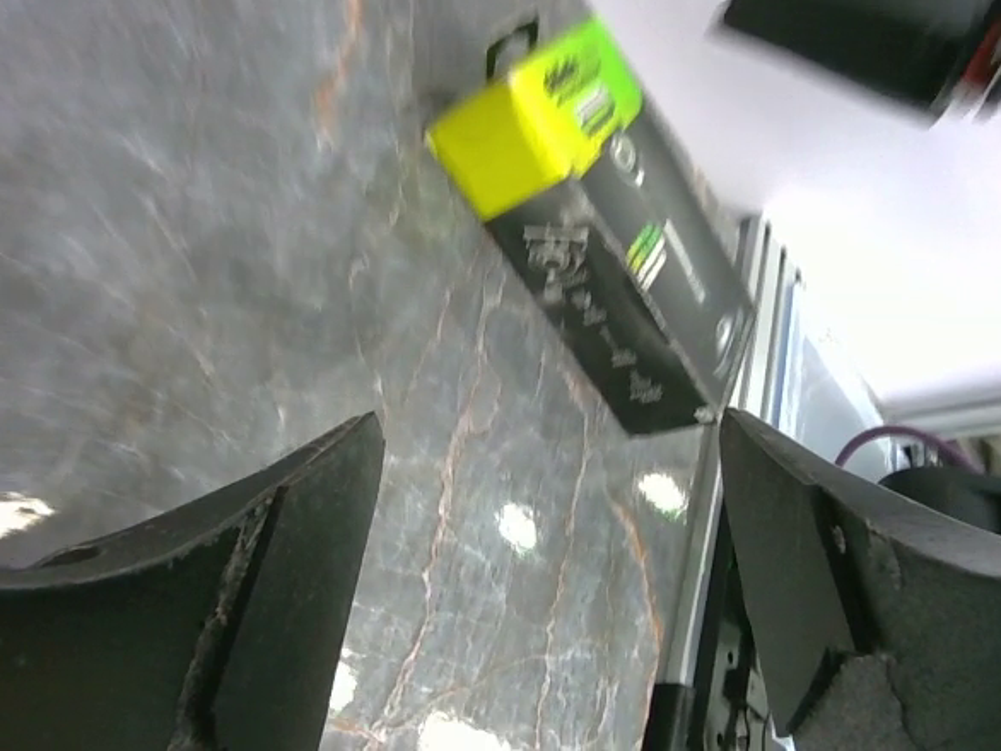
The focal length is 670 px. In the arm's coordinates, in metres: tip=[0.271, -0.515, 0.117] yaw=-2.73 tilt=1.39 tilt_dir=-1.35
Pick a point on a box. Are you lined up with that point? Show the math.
Box: pixel (559, 157)
Spot straight below the gripper: (318, 494)
Offset right in the picture: about 0.052 m
Offset up in the picture: about 0.133 m
Picture right, in the arm's axes = (cos(yaw), sin(yaw)) = (cos(-2.73), sin(-2.73)) = (-0.916, -0.400)
Picture up, in the arm's axes = (-sin(yaw), cos(yaw)) = (0.400, -0.916)
Move = offset right * picture right + offset up * picture up = 0.052 * (-0.916, -0.400) + 0.133 * (0.400, -0.916) = (0.006, -0.143) m
Target = tip + move = (0.271, -0.515) + (0.006, -0.143) = (0.277, -0.658) m
Length of the move = sqrt(0.006^2 + (-0.143)^2) = 0.143 m
Lined up (within 0.02 m)? 0.143 >= 0.02, so no
